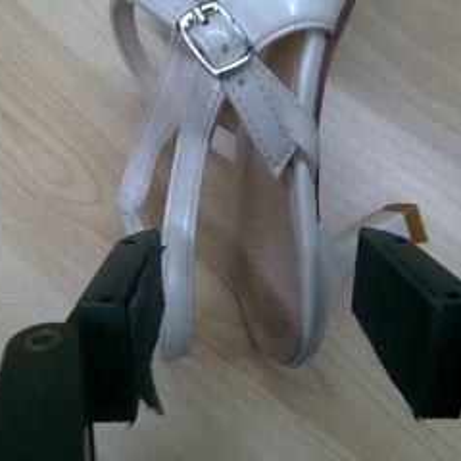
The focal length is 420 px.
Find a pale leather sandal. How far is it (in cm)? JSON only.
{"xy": [250, 47], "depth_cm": 9.5}
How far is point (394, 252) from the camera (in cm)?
8.7
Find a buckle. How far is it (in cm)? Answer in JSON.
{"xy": [219, 70], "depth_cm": 9.4}
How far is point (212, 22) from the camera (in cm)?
9.5
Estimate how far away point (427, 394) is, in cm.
7.5
